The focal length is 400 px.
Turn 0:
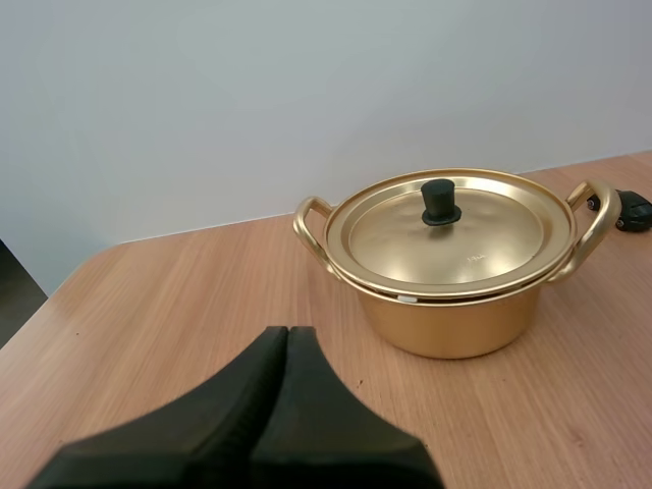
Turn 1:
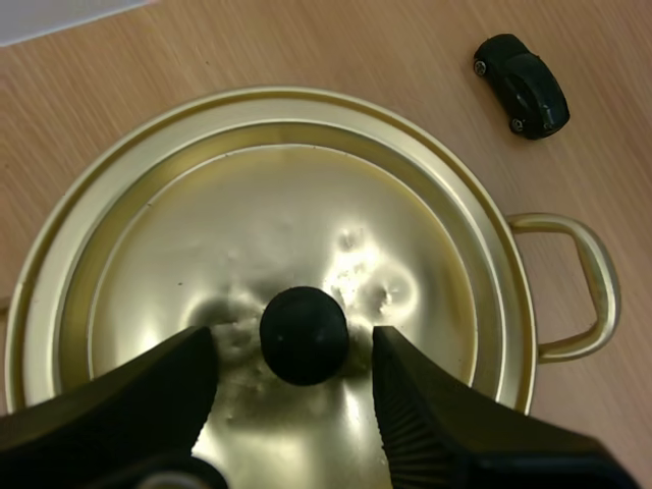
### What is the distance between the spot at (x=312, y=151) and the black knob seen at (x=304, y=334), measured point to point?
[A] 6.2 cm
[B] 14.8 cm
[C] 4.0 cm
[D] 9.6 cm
[A]

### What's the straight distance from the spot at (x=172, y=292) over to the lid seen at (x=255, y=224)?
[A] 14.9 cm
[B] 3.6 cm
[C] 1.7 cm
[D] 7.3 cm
[B]

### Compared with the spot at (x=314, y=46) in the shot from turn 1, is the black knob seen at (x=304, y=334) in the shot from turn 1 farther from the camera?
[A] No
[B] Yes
[A]

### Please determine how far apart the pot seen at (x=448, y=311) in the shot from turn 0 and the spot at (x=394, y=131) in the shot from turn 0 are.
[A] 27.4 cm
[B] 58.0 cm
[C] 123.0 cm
[A]

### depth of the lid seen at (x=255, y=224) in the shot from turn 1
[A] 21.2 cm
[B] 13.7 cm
[B]

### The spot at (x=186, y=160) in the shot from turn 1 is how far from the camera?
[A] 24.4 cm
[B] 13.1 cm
[B]

